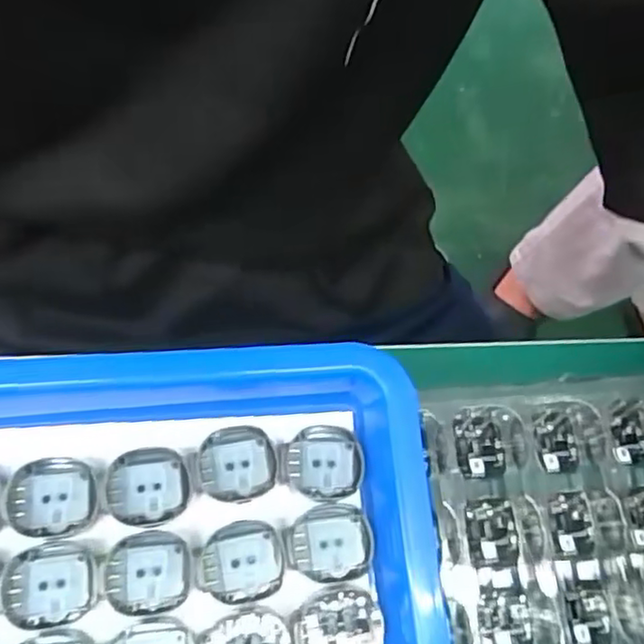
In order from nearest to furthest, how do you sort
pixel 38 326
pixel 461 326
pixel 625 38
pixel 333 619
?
pixel 333 619
pixel 625 38
pixel 38 326
pixel 461 326

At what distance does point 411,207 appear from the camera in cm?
45.0

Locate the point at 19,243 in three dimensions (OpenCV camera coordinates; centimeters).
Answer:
(-15.0, -3.9, 32.6)

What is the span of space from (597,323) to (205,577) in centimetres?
96.1

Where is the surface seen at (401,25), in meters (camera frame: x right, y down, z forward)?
(0.029, -0.109, 0.241)

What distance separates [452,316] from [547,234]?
0.426 metres

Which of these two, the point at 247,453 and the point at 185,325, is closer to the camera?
the point at 247,453

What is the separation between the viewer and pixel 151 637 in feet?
0.653

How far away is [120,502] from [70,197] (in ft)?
0.500

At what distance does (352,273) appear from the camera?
0.418 meters

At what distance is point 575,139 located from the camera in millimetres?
1139

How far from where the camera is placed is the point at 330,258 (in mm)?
394

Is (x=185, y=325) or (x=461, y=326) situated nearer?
(x=185, y=325)

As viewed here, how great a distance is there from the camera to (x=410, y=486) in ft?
0.685

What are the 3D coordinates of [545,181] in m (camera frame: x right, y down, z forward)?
(0.409, -0.257, 1.200)

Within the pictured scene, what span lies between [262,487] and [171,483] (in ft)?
0.098

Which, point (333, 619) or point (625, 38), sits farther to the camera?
point (625, 38)

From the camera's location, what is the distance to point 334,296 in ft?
1.360

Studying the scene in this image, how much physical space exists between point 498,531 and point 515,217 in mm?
1069

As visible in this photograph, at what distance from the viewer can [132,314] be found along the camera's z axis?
1.207 ft

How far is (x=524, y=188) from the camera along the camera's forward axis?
1230 mm

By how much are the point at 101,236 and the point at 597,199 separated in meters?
0.589

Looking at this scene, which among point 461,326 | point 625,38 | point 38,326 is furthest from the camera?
point 461,326
